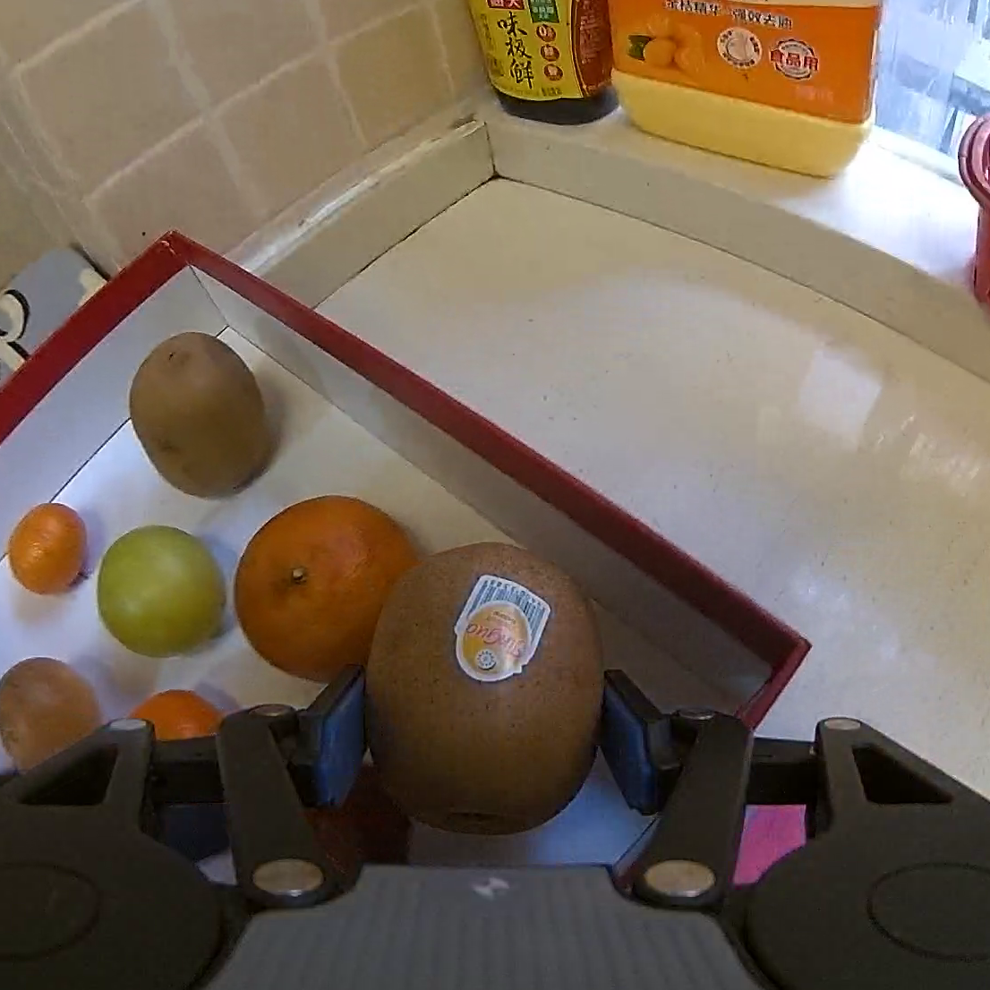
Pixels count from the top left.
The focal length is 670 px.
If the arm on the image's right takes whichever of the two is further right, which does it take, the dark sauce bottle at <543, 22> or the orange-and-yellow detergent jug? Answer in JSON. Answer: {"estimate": "the orange-and-yellow detergent jug"}
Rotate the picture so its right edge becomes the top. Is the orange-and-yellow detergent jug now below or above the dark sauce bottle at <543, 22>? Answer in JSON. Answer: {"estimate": "above"}
